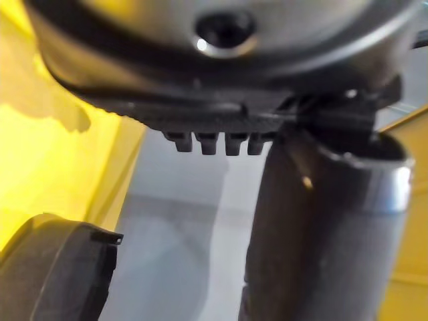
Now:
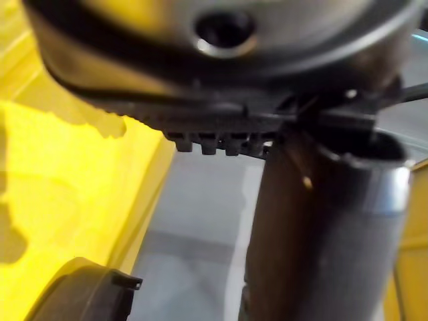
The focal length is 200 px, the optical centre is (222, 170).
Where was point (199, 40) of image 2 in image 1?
moved
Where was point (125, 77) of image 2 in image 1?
moved
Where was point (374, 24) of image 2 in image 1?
on the gripper
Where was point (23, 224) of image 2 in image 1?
out of view
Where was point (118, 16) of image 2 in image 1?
moved
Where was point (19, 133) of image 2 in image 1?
out of view
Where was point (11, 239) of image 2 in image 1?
out of view
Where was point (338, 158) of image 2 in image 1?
on the gripper
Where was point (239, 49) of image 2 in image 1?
moved
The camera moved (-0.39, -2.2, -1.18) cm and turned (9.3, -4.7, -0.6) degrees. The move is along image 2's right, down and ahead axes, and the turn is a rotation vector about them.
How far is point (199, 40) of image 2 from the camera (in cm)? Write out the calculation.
Match in image 1: it moved, so can't triangulate
Depth ~ 4.4 cm
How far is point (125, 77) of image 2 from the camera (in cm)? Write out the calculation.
Match in image 1: it moved, so can't triangulate
Depth ~ 4.8 cm
